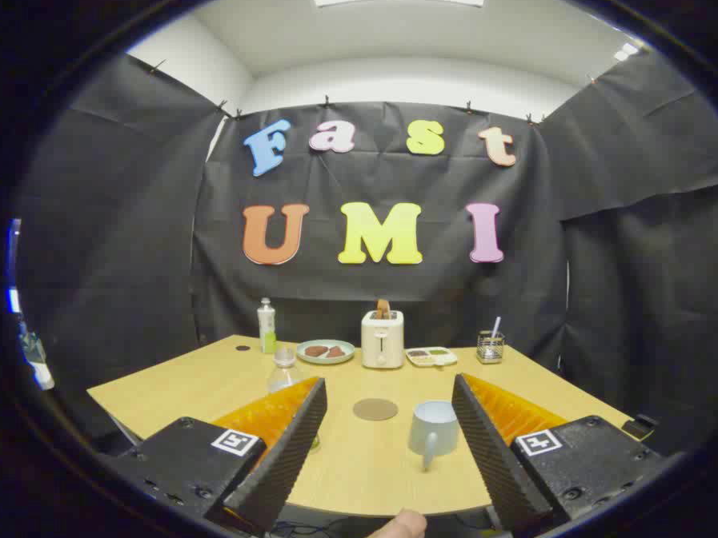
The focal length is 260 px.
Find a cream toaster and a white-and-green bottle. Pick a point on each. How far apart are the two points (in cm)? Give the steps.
Cream toaster: at (383, 339), depth ≈ 71.8 cm
White-and-green bottle: at (266, 325), depth ≈ 76.4 cm
Offset in the image plane ≈ 38.9 cm
Depth offset = 76.4 - 71.8 = 4.6 cm
Total distance = sqrt(offset in the image plane^2 + depth offset^2) = sqrt(38.9^2 + 4.6^2) = 39.2 cm
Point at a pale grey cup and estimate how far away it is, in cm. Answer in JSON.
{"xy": [433, 431], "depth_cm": 28.8}
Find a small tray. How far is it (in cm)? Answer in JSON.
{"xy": [431, 356], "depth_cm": 80.6}
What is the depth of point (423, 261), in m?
1.053
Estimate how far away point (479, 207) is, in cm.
108.0
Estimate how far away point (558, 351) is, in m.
1.040
